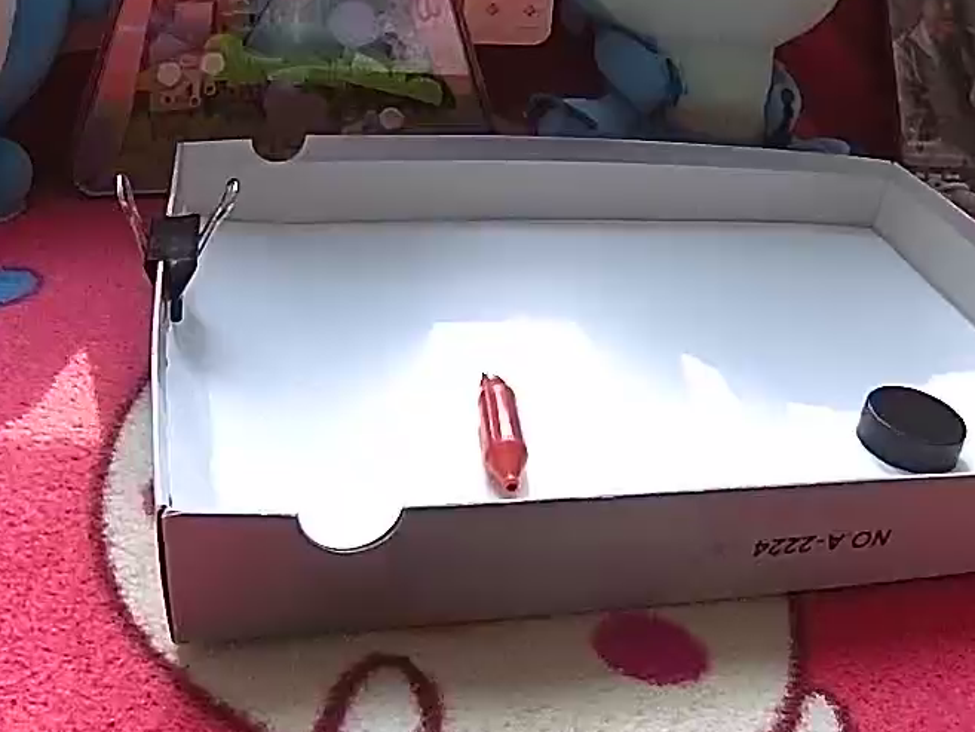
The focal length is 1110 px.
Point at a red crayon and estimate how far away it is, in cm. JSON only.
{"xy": [496, 409], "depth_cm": 29.1}
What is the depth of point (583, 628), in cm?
24.7
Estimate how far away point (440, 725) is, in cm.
21.8
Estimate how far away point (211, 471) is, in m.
0.26
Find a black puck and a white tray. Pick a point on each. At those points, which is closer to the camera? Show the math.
Black puck: pixel (908, 428), depth ≈ 32.0 cm
White tray: pixel (686, 315), depth ≈ 37.5 cm
Comparison: 32.0 < 37.5
Answer: black puck
